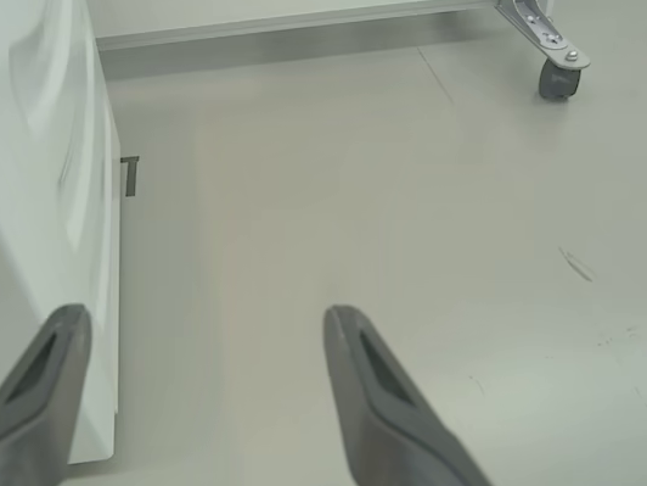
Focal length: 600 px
Question: Depth-wise, the caster @ [555, 79] or the point at [398, 452]: which comes first?
Answer: the point at [398, 452]

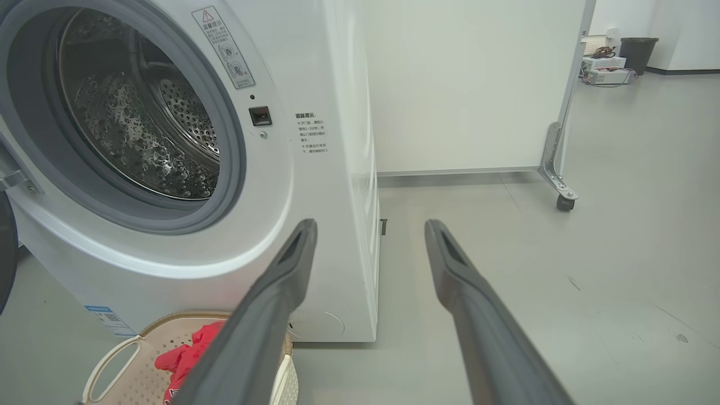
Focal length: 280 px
Question: Depth-wise, the point at [601, 296] or the black bin @ [638, 53]: which comes first?
Answer: the point at [601, 296]

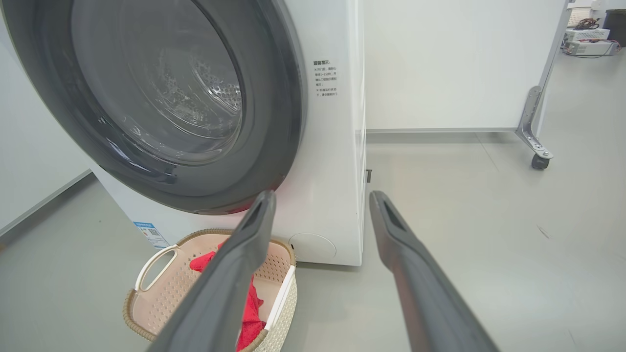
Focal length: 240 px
Question: Depth-wise, the point at [512, 292] or the point at [527, 81]: which comes first?
Answer: the point at [512, 292]

